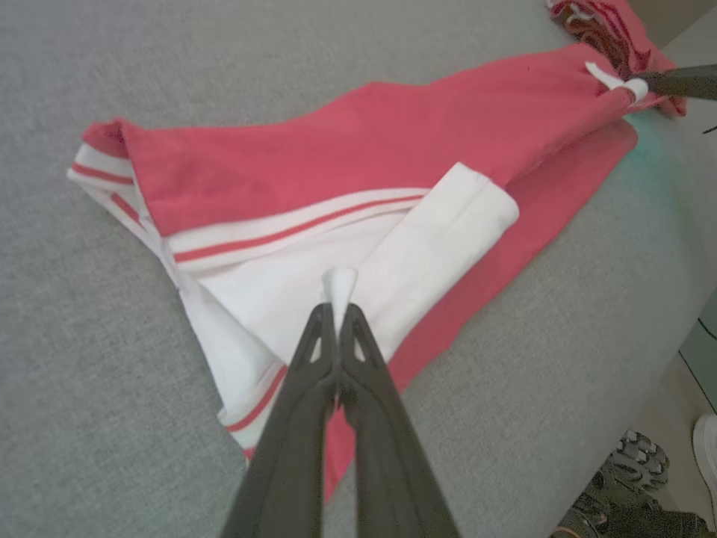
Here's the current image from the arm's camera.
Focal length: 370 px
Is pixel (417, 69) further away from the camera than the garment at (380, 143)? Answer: Yes.
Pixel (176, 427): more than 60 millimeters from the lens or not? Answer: Yes.
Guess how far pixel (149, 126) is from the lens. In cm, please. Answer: 17.5 centimeters.
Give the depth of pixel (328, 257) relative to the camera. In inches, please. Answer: 6.1 inches.
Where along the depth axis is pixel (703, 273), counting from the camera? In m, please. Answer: 0.364 meters.
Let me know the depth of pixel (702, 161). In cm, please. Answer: 44.6 centimeters.
